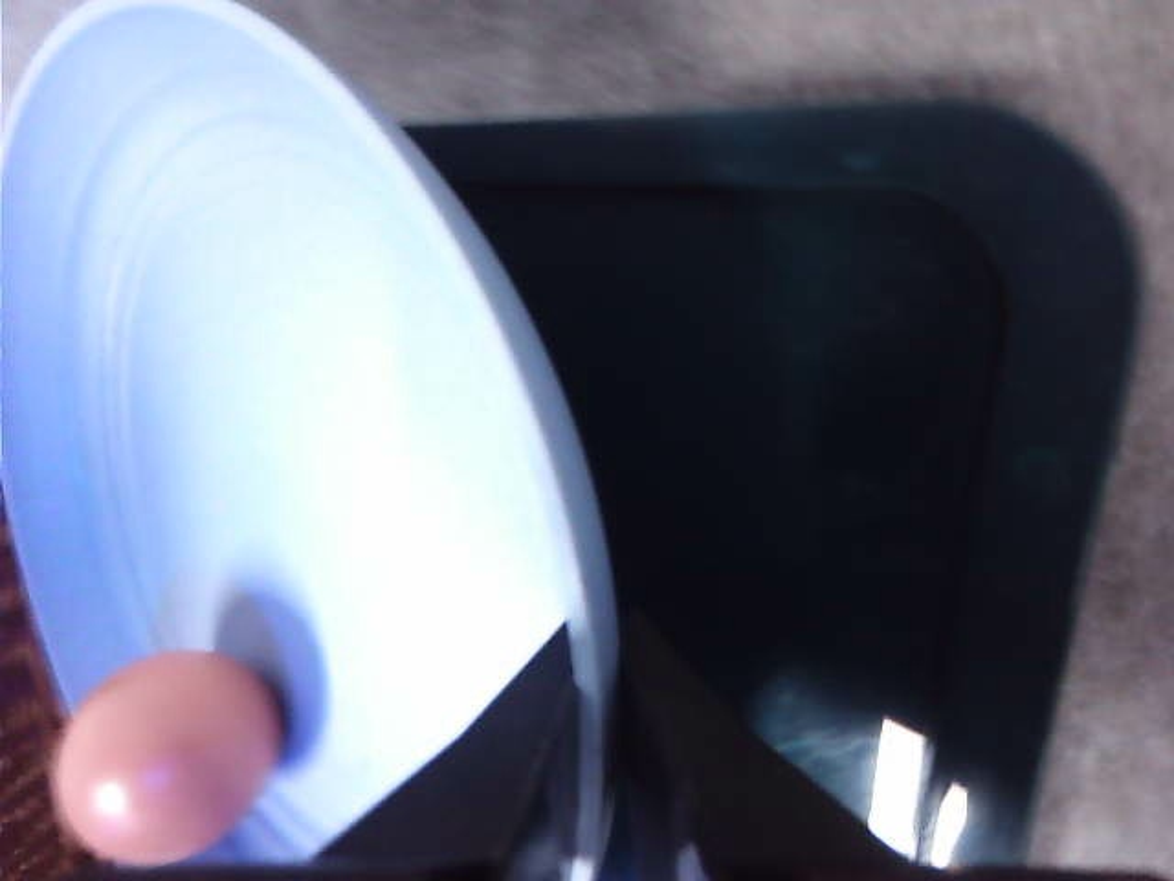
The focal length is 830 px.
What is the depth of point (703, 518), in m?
0.123
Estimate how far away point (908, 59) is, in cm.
9.8
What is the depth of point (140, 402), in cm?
20.4
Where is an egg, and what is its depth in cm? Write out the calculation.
Location: (169, 751)
Edge pixels: (98, 689), (233, 824)
Size in the image = √((233 − 98)² + (824 − 689)²) = 191 px
Physical size ≈ 4.1 cm
Depth = focal length × physical size ÷ size in the image = 830 × 4.1 ÷ 191 = 17.8 cm
